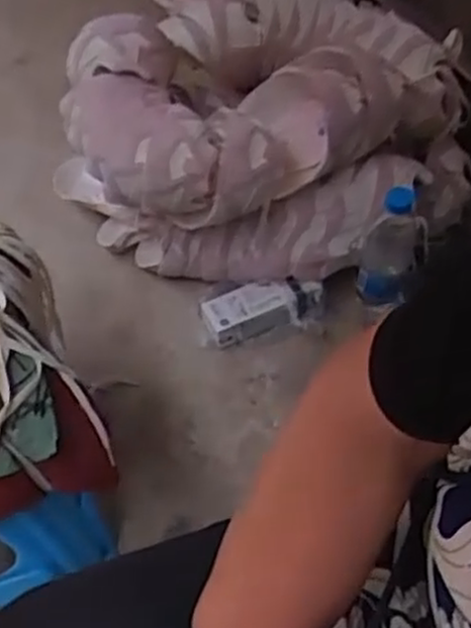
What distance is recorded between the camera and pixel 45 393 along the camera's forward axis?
0.674 m

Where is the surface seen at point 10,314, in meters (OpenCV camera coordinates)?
(-0.206, 0.001, 0.715)

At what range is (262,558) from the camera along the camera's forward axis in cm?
37.2

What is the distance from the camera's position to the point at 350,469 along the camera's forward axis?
0.371 meters

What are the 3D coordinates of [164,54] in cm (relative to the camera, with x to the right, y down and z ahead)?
(-9.4, -33.9, 105.9)

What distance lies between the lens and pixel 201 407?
1.011 meters

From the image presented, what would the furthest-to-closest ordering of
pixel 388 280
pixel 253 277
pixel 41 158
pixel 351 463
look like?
pixel 41 158, pixel 253 277, pixel 388 280, pixel 351 463

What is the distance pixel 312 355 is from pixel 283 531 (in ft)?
2.200

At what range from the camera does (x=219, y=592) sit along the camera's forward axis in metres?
0.376

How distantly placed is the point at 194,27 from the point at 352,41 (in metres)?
0.247

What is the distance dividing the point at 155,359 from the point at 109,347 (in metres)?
0.064

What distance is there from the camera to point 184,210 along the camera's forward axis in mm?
998

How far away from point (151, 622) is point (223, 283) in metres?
0.660

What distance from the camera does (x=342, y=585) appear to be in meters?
0.376

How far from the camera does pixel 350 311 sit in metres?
1.080

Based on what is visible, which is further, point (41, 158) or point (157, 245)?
point (41, 158)

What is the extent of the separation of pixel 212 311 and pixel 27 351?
0.403 m

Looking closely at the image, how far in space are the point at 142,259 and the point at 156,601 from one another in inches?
27.52

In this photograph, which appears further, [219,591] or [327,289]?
[327,289]

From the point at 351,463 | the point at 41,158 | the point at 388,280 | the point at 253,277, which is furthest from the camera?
the point at 41,158

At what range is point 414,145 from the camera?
107.2 cm

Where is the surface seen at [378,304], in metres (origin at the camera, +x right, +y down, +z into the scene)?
(0.190, -0.012, 1.050)

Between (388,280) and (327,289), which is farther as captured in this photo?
(327,289)
